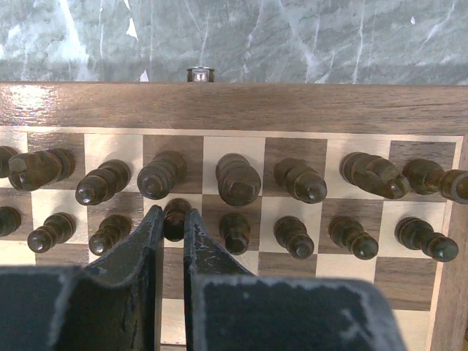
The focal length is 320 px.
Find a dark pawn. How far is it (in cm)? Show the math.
Location: (416, 235)
Edges: (422, 251), (432, 227)
Apparent span = √((432 - 422)² + (251 - 227)²) = 26 px
Actual span ≈ 1.2 cm
Depth = focal length · actual span / apparent span = 320 · 1.2 / 26 = 14.8 cm
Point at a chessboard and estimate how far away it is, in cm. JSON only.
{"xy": [270, 122], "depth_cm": 15.5}
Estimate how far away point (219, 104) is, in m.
0.15
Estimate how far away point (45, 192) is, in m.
0.17
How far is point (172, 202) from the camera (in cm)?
16.2
